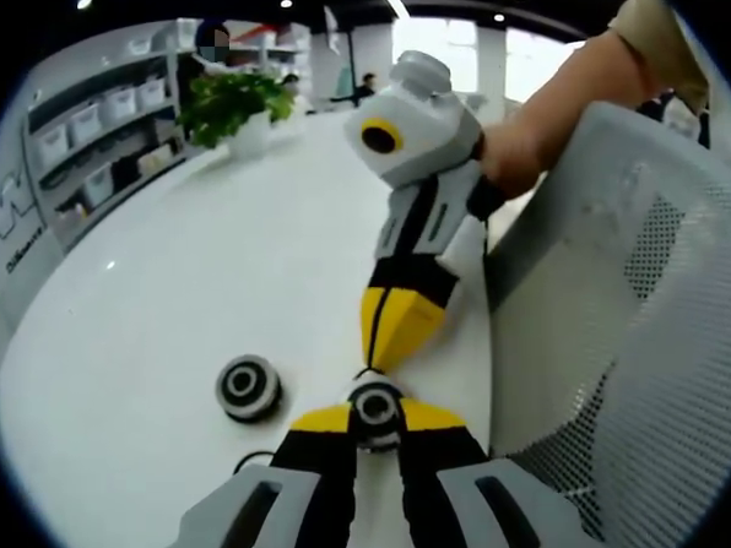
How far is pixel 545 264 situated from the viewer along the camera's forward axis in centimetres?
17.7

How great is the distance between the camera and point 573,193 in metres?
0.148

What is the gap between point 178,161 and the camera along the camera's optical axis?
1707mm

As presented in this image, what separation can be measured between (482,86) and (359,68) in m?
2.225

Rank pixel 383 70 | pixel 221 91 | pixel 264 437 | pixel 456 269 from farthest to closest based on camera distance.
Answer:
pixel 383 70 > pixel 221 91 > pixel 456 269 > pixel 264 437

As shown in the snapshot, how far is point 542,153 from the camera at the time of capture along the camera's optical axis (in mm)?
157

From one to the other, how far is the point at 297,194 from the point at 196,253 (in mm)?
176

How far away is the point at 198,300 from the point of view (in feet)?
0.714

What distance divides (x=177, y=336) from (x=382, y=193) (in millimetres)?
309

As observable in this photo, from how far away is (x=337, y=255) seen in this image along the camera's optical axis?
0.251 meters

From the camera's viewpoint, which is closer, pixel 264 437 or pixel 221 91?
pixel 264 437

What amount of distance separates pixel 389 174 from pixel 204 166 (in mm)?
861

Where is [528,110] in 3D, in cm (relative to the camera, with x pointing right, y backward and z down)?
(13.3, -15.3, -13.7)

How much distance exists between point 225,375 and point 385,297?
112 millimetres

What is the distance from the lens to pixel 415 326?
134 millimetres

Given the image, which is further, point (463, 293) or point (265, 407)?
point (463, 293)

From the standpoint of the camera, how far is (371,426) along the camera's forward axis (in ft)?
0.362

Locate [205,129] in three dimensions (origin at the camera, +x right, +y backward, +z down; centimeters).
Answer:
(-45.6, -55.6, -41.6)

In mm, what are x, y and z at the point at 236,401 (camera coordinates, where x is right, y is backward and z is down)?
(-76, -125, 73)

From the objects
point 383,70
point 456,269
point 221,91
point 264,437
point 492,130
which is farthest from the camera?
point 383,70

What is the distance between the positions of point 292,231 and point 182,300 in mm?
149

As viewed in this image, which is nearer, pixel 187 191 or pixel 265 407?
pixel 265 407

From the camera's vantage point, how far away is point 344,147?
59.8 centimetres
